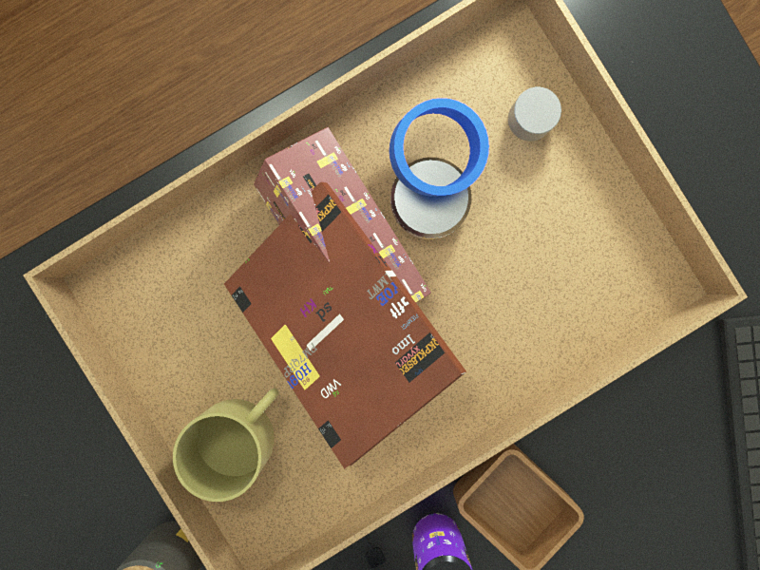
> If I'm looking through this camera, how far away is the cylinder at (534, 114) in centimeters? Round it. Leave out the unit.
77
> Tell me the distance between the camera and the bin at (518, 507). In centimeters, please. Round it. Leave out the unit.
81
> In three-dimensional space, how far apart are the book at (342, 330) and the can at (430, 209) in centimeters? Round it. Leave out the unit.
16
> Looking at this photo, what's the depth of the can at (430, 209) in centimeters? Round it. Leave out the unit.
78
> Let me know the depth of the book at (342, 330). In centimeters, please. Round it. Leave out the unit.
71
